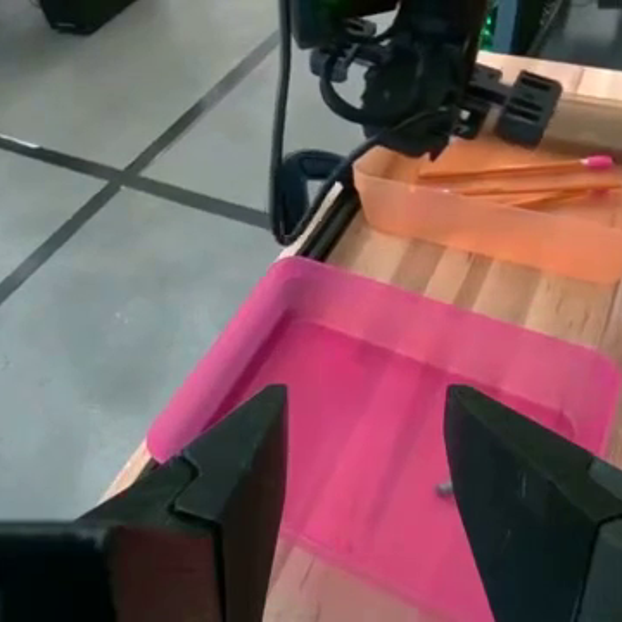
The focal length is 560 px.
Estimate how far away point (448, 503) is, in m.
0.374
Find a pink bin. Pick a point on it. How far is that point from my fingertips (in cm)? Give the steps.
Where the fingertips would meet: at (376, 414), depth ≈ 11.0 cm
Pink bin: at (339, 406), depth ≈ 42.8 cm
Ahead = object depth - fingertip depth = 42.8 - 11.0 = 31.8 cm
Right of the fingertips ≈ 0.1 cm
Down from the fingertips ≈ 5.0 cm
Total distance = √(ahead² + right² + down²) = √(31.8² + 0.1² + 5.0²) = 32.2 cm
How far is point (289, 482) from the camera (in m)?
0.394
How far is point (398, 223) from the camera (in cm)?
53.2
